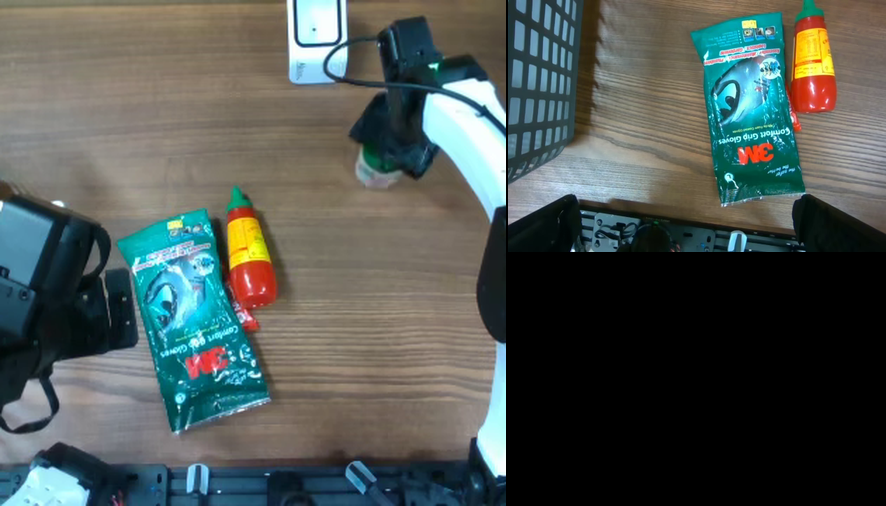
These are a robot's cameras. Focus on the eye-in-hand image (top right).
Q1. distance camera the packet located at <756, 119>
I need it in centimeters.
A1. Approx. 36.1 cm

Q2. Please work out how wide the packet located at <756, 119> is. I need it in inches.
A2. Approx. 5.0 in

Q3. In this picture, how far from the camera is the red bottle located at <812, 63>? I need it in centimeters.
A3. Approx. 32.3 cm

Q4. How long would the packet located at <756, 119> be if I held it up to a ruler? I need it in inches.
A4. Approx. 11.2 in

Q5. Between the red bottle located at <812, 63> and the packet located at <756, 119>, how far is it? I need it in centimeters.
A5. Approx. 11.1 cm

